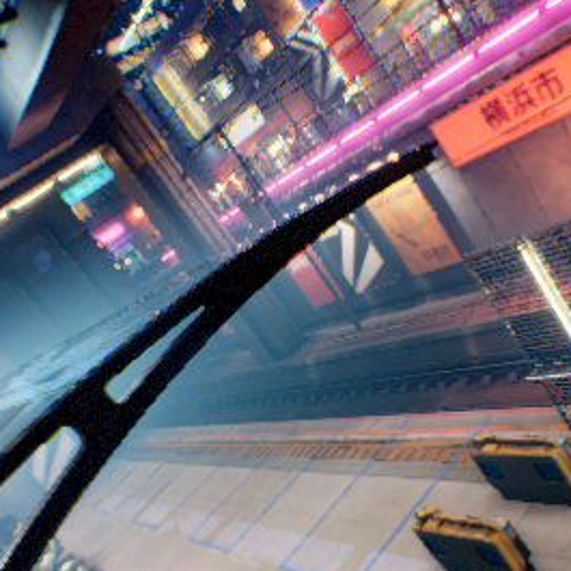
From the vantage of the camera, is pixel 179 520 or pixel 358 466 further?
pixel 179 520

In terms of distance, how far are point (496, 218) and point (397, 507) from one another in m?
11.3

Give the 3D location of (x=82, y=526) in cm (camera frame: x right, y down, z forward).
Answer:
(-897, 1083, 2973)

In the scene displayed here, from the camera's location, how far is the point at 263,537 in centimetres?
1804

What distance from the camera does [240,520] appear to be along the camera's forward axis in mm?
19977

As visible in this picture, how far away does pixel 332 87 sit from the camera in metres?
43.4

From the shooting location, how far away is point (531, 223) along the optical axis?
2191cm

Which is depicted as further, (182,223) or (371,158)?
(182,223)

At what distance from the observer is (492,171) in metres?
21.8

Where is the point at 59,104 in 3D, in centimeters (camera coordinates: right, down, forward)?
(-831, -645, 2687)

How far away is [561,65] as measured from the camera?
18.4 metres

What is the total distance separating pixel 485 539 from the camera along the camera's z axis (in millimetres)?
10445

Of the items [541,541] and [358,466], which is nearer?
[541,541]

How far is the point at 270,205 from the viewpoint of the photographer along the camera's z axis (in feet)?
92.7

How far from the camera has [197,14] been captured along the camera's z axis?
48.3 meters

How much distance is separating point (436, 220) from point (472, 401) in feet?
21.7

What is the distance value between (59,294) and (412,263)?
3759cm

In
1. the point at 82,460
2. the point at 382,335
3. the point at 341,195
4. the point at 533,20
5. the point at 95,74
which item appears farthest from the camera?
the point at 95,74

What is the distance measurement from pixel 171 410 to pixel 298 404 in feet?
54.3

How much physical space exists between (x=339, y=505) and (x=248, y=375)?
19.7 meters

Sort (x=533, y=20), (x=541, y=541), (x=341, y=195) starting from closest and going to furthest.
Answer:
(x=341, y=195), (x=541, y=541), (x=533, y=20)

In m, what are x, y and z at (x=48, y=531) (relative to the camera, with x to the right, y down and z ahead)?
(-2.59, 2.72, 7.33)

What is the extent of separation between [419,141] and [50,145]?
14.8 metres
